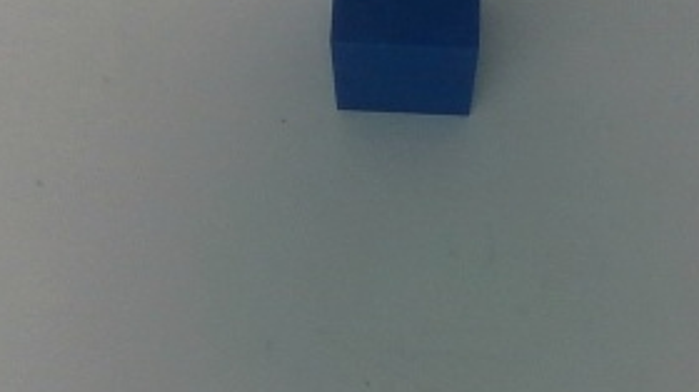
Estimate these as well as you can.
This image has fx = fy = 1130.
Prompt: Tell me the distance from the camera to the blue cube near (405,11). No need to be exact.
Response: Approx. 15 inches.

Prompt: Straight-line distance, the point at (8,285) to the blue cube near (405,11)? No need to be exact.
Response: Approx. 6 inches.

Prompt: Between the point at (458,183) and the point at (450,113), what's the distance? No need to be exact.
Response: Approx. 1 inch.

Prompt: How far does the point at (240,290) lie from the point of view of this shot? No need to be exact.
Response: Approx. 15 inches.

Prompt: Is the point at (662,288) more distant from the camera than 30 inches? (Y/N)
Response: N.

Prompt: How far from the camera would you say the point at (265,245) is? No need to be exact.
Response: Approx. 16 inches.

